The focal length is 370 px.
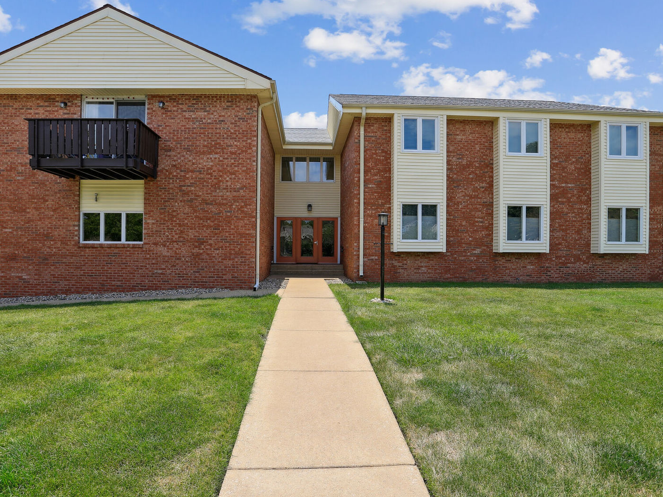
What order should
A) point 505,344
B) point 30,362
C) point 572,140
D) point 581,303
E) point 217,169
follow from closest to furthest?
point 30,362 → point 505,344 → point 581,303 → point 217,169 → point 572,140

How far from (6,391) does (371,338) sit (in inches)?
165

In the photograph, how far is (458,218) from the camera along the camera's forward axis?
12355mm

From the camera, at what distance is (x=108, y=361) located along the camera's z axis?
4138 millimetres

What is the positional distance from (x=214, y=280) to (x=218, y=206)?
2.05m

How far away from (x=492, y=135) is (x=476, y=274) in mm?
4688

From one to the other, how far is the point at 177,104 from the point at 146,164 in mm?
2058

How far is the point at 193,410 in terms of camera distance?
3.03 metres

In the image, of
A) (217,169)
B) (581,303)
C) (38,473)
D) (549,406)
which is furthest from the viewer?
(217,169)

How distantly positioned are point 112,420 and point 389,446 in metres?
2.16

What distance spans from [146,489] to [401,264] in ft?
34.7

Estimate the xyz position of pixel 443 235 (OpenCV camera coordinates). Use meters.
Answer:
(3.58, -0.41, 12.08)

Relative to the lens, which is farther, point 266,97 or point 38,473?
point 266,97

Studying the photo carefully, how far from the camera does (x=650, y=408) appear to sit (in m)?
3.32

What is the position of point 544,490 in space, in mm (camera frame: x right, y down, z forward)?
(1240, 1417, 2217)

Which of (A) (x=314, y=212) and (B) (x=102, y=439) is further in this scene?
(A) (x=314, y=212)

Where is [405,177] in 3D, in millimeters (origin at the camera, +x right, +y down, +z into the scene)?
(2366, -2269, 11962)

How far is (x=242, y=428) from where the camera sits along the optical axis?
2909 mm

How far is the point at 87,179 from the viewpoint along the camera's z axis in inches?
391

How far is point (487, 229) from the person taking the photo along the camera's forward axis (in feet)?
40.9

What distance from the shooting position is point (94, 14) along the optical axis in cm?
976

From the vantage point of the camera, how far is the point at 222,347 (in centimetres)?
473

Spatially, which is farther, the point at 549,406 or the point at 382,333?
the point at 382,333
